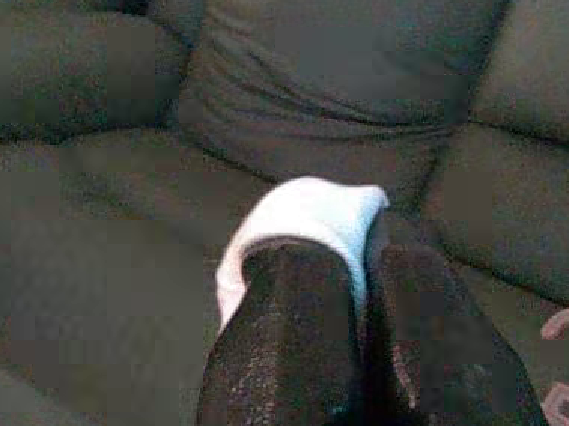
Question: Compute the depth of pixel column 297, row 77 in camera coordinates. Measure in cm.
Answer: Roughly 103.1 centimeters.

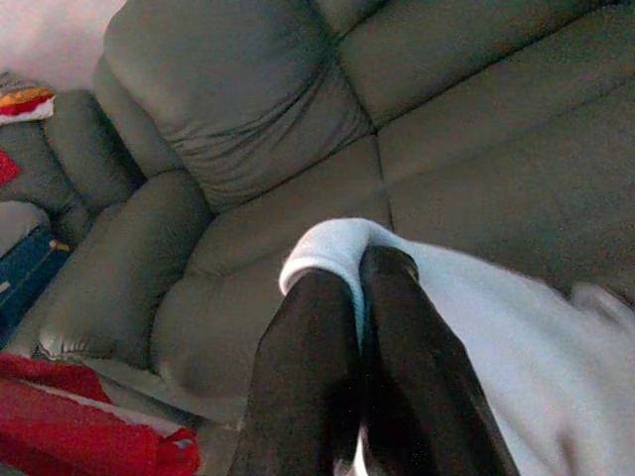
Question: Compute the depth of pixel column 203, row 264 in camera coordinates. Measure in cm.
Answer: Roughly 91.3 centimeters.

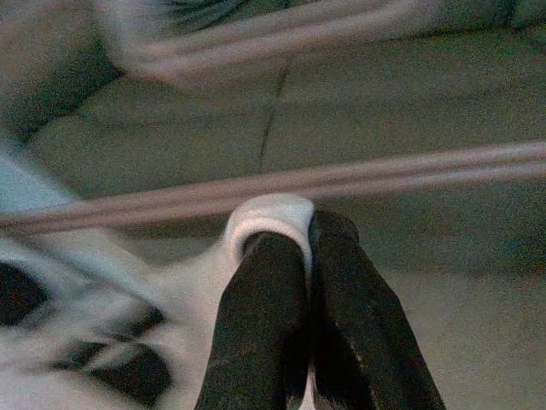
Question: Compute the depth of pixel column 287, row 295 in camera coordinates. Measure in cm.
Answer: Roughly 6.3 centimeters.

